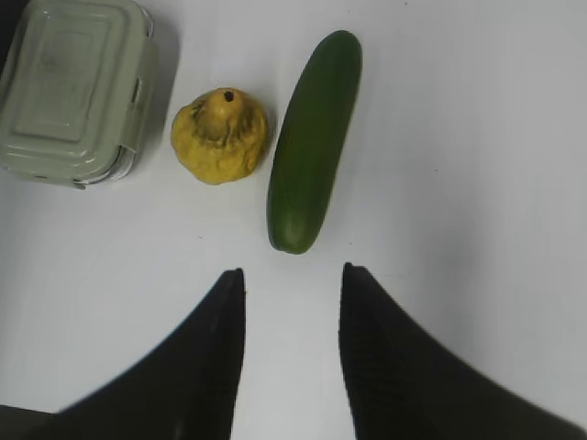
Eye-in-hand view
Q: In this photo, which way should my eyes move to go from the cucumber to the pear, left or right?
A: Left
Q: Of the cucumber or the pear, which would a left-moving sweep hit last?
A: The pear
